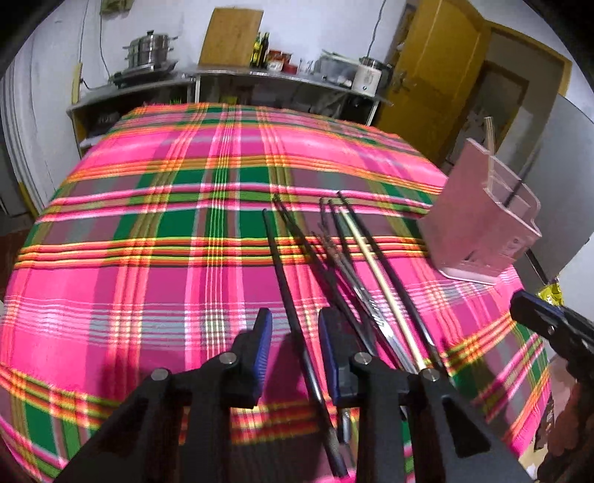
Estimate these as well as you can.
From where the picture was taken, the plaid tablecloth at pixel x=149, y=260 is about 0.160 m away.
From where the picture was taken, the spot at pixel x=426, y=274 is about 0.217 m away.
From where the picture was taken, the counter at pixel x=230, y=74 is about 0.804 m away.
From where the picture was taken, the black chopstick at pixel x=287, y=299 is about 0.169 m away.
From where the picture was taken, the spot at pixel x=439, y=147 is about 1.562 m away.
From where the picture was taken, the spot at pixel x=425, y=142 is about 1.488 m away.
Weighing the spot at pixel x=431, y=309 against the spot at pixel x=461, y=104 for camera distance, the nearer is the spot at pixel x=431, y=309.
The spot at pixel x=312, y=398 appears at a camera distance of 0.126 m.
